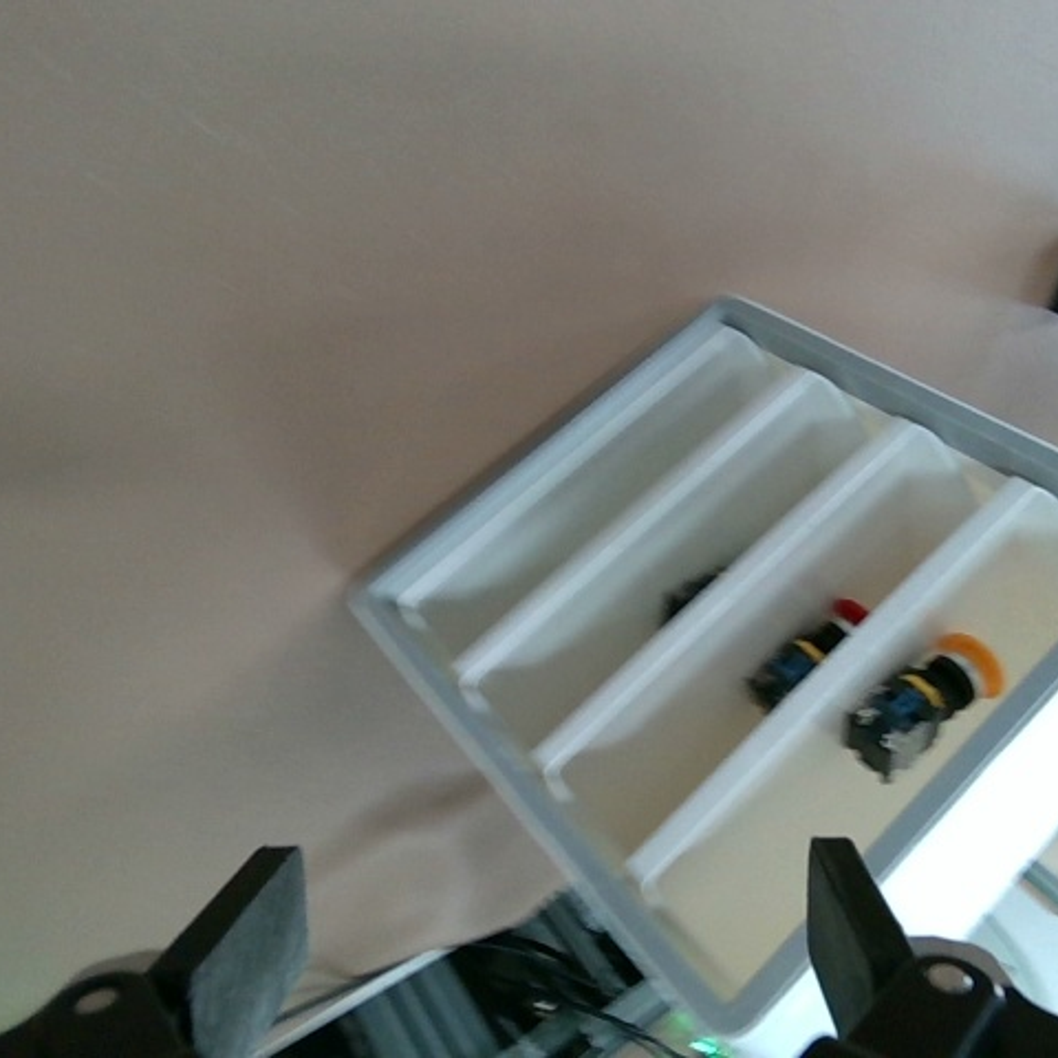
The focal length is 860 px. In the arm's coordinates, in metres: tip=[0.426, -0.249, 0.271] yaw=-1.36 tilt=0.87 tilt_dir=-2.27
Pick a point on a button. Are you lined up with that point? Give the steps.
Button: at (922, 697)
Going straight down, the gripper lands at: (158, 320)
Gap right in the picture ≈ 0.228 m
Gap up in the picture ≈ -0.180 m
Picture right, in the arm's axes = (cos(yaw), sin(yaw)) = (cos(-1.36), sin(-1.36)) = (0.209, -0.978)
Picture up, in the arm's axes = (-sin(yaw), cos(yaw)) = (0.978, 0.209)
Move = gap right · picture right + gap up · picture up = 0.228 · (0.209, -0.978) + (-0.180) · (0.978, 0.209) = (-0.128, -0.261) m
Goal = tip + move = (0.426, -0.249) + (-0.128, -0.261) = (0.298, -0.510) m
Length of the move = √((-0.128)² + (-0.261)²) = 0.291 m
Lined up (within 0.02 m)? 0.291 ≥ 0.02, so no
